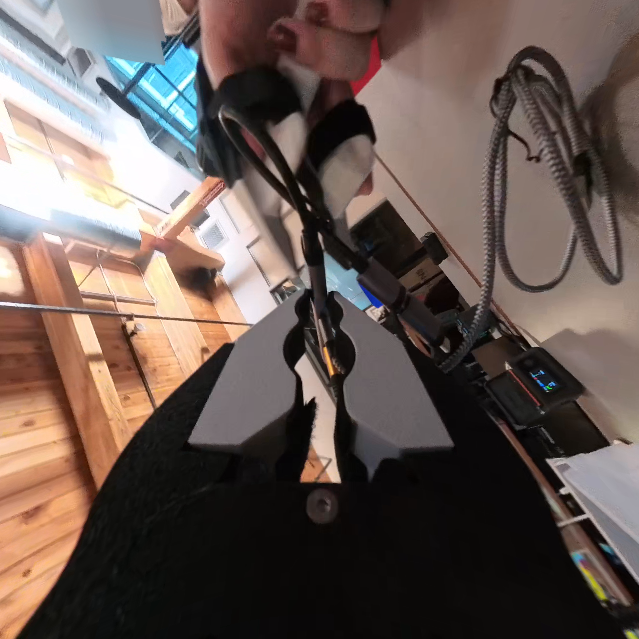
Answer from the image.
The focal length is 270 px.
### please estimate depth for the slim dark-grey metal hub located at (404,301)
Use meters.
Somewhere near 0.13 m.

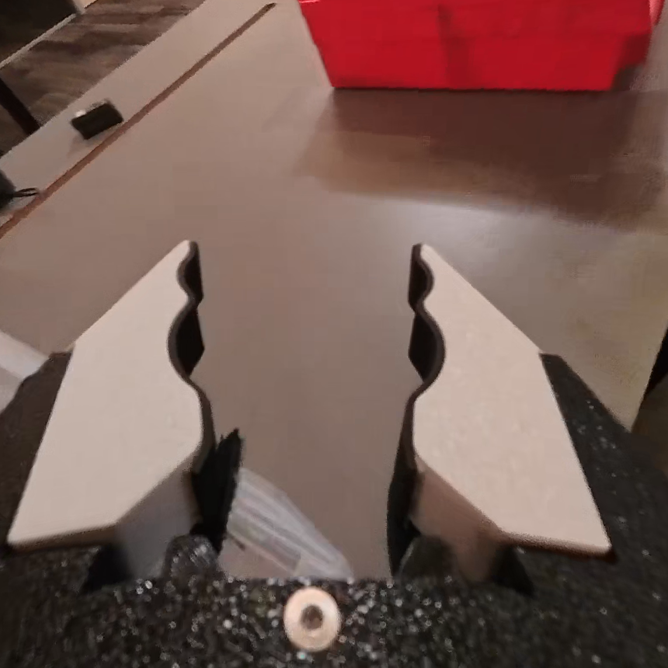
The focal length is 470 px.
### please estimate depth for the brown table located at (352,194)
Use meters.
Somewhere near 0.39 m.

